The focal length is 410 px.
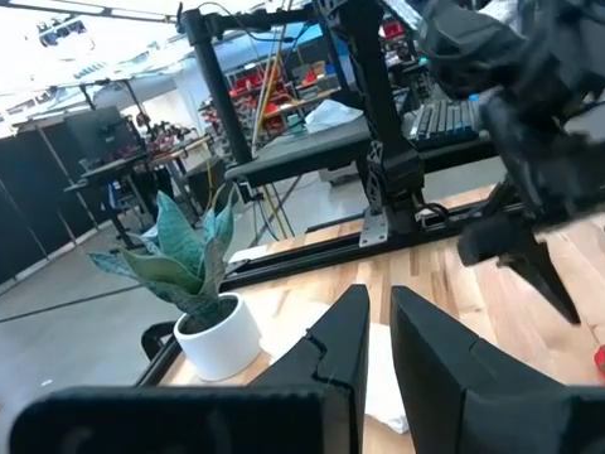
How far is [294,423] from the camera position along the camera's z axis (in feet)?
0.12

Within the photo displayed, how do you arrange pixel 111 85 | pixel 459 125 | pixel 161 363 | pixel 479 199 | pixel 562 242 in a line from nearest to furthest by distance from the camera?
pixel 562 242, pixel 161 363, pixel 479 199, pixel 459 125, pixel 111 85

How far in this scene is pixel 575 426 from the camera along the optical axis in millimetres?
33

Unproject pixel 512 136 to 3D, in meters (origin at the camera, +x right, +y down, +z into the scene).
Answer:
(0.175, -0.075, 0.324)

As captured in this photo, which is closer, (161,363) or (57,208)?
(161,363)

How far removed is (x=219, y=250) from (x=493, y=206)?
0.42 m

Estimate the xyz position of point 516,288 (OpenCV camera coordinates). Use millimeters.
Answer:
(259, 74, 470)

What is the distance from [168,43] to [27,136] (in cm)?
194.6

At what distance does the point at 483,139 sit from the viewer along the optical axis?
0.86m

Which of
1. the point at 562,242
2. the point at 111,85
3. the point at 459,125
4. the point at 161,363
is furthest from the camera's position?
the point at 111,85

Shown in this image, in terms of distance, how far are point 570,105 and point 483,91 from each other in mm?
80

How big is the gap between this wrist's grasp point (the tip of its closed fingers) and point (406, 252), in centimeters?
56.3

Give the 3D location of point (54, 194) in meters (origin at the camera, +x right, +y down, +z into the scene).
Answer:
(-2.923, -0.381, 5.112)

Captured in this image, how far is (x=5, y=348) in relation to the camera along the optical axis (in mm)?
3407

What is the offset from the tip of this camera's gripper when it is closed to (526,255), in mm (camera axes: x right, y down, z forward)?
(154, 2, 195)

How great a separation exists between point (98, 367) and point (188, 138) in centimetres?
300.3

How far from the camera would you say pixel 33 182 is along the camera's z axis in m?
4.98

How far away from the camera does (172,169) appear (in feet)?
15.39

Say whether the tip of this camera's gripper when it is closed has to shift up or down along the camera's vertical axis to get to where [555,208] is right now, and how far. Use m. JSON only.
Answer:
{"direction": "up", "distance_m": 0.034}

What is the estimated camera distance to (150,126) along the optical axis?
4.77m

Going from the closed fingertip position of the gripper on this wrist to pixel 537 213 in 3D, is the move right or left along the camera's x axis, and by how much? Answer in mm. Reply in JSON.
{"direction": "right", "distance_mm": 166}

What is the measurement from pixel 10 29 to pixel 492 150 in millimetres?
5208

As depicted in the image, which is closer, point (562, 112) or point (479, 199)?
point (562, 112)

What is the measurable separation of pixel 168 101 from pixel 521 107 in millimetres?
5056

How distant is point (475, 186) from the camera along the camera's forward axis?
2.959ft

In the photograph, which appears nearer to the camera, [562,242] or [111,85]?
[562,242]

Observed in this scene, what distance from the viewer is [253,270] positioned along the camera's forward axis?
0.78 m
